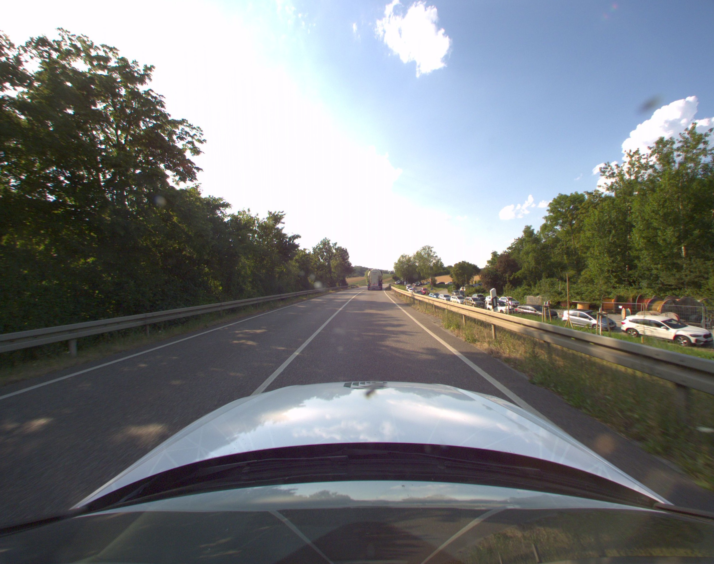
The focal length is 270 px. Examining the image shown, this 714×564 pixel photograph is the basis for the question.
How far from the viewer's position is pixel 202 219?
41.1ft

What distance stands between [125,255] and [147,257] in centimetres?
72

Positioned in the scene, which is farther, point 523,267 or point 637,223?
point 523,267

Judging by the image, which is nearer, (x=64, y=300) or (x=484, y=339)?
(x=484, y=339)

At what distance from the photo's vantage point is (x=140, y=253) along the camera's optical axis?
11.3 m

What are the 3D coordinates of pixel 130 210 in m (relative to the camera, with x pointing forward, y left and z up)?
(9.92, 8.59, 2.56)

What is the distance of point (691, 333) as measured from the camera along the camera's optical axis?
58.1 ft

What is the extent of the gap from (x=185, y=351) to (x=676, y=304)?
3935cm

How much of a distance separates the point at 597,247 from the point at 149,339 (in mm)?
51936

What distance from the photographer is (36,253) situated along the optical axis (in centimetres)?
773

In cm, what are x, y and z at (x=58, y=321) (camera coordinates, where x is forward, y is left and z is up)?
(802, 912, -122)

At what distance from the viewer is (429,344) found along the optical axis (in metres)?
6.71

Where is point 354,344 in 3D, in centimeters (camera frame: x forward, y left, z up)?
(688, 20, -162)

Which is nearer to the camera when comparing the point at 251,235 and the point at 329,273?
the point at 251,235

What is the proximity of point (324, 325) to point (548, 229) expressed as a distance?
69.1m

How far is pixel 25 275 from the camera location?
7445 millimetres

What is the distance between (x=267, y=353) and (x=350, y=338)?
2403 mm

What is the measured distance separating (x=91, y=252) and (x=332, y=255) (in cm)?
5149

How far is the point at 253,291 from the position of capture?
21.0 meters

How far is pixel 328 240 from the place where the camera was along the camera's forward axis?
57.3 metres

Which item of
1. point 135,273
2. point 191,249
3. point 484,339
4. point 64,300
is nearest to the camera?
point 484,339

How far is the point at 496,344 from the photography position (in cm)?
611

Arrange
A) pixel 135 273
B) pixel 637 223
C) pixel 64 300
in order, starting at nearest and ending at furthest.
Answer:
pixel 64 300
pixel 135 273
pixel 637 223
